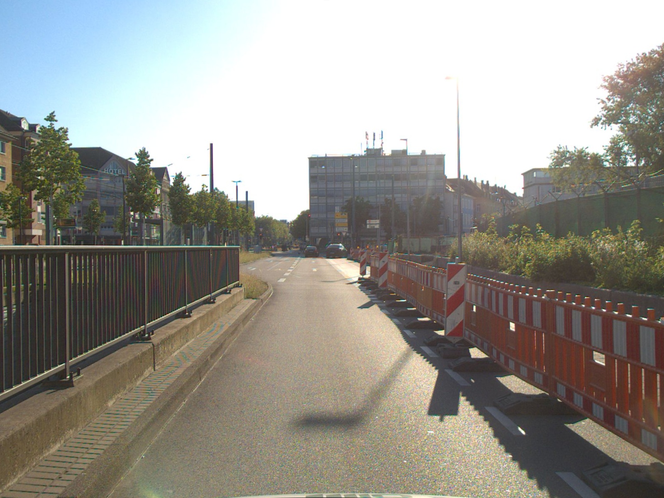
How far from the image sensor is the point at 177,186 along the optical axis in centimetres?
4181

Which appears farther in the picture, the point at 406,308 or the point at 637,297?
the point at 406,308

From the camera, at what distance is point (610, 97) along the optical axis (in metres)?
72.7

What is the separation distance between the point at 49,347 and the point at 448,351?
620 centimetres

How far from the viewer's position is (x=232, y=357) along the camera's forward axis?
30.1 feet

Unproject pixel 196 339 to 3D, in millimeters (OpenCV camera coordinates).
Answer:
(-1950, 1244, 9626)

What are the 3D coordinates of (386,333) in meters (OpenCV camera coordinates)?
(0.98, 1.44, 12.06)

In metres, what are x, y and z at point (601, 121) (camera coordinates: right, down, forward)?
(27.08, -12.19, 67.59)

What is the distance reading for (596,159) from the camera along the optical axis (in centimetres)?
6914

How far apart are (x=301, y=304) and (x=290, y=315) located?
2.69 metres

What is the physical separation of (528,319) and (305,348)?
3.91 meters

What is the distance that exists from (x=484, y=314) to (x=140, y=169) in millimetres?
25562

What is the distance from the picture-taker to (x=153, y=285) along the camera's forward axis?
8.03m

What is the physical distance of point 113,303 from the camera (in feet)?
20.9

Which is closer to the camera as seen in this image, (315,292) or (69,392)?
(69,392)

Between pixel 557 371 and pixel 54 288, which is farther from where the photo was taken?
pixel 557 371

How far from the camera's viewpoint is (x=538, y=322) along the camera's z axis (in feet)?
22.9

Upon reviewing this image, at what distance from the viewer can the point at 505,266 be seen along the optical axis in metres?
20.1

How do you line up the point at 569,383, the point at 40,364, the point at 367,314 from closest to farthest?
1. the point at 40,364
2. the point at 569,383
3. the point at 367,314

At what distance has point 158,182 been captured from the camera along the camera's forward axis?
107 ft

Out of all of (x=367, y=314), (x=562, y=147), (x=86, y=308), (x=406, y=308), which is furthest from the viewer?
(x=562, y=147)

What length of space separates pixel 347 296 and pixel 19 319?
51.9 ft

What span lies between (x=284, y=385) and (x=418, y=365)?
216cm
